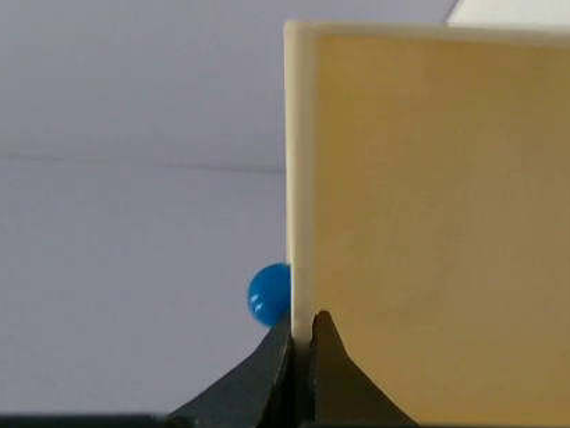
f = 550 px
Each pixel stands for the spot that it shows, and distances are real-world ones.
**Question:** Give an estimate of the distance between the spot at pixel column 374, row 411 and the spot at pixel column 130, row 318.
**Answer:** approx. 60.5 cm

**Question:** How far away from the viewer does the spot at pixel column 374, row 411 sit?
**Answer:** approx. 7.6 cm

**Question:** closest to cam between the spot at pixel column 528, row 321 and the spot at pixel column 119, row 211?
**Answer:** the spot at pixel column 528, row 321

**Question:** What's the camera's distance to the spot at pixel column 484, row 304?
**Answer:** approx. 19.6 cm

